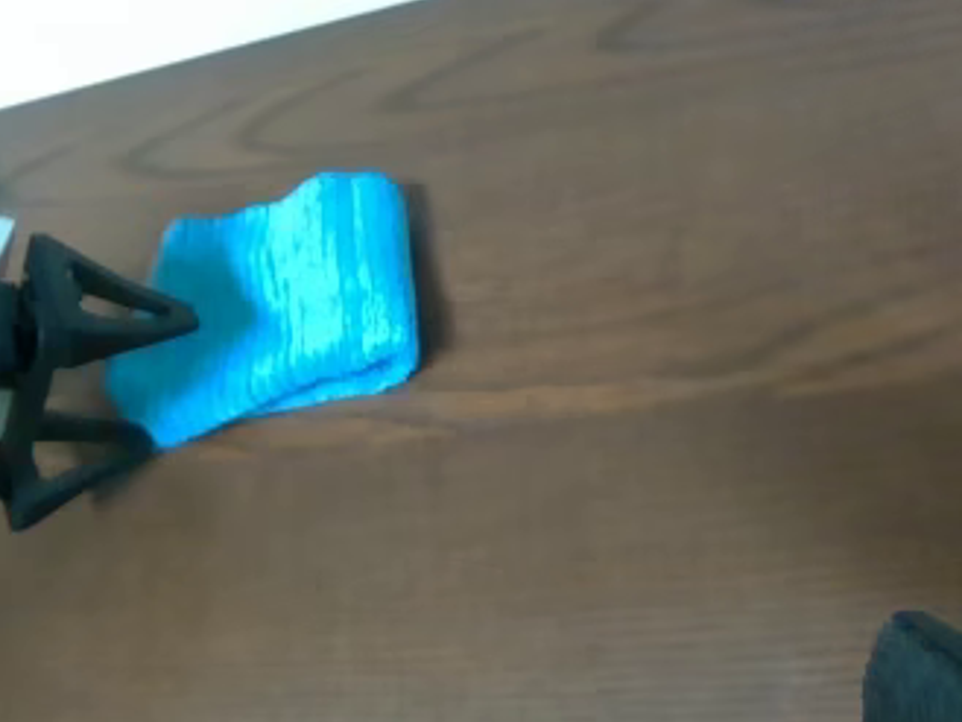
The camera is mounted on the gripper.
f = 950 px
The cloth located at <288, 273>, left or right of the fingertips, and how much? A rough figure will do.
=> Left: 60 millimeters.
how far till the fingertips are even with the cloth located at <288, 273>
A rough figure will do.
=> Around 381 millimeters.
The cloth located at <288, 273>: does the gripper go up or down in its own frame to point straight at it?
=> Down.
